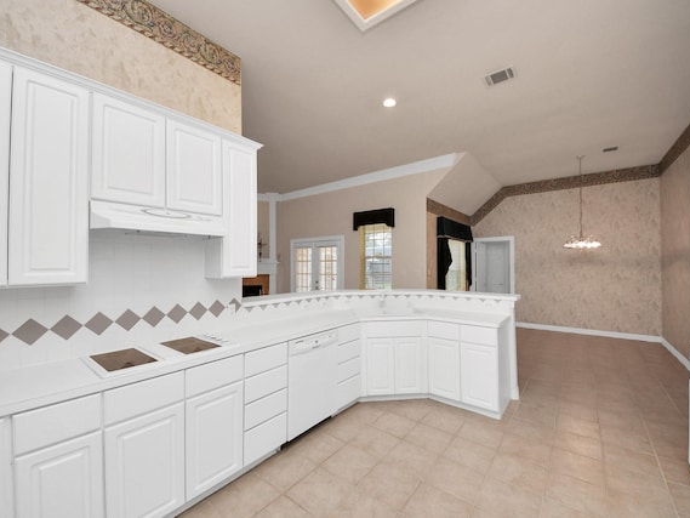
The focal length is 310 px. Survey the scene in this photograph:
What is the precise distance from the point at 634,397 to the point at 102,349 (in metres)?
4.76

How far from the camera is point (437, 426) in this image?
267 centimetres

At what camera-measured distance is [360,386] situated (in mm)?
3073

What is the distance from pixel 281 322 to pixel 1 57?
2.26 m

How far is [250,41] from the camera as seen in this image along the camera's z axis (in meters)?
2.37

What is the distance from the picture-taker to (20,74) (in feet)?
4.66

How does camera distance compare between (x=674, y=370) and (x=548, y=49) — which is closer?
(x=548, y=49)

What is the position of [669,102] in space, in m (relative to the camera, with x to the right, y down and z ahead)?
(3.46, -1.67, 3.28)

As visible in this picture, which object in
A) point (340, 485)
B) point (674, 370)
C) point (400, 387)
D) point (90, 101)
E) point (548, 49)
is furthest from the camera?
point (674, 370)

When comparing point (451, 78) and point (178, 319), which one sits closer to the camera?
point (178, 319)

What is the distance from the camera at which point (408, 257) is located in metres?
5.22

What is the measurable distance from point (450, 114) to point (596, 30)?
1414mm

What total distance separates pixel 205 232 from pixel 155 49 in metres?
1.31

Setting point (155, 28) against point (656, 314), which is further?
point (656, 314)

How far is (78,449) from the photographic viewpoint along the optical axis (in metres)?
1.37

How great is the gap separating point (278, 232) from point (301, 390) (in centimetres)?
507

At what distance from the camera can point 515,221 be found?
6.79 meters

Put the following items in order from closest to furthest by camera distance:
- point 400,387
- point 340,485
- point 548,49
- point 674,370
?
point 340,485
point 548,49
point 400,387
point 674,370

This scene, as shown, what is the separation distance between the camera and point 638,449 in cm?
235

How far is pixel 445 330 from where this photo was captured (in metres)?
3.03

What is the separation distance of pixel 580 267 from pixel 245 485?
6.87m

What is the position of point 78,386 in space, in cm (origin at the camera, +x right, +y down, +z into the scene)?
(-116, 56, 137)

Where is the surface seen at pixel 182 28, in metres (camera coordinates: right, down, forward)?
(-1.15, -1.63, 2.22)
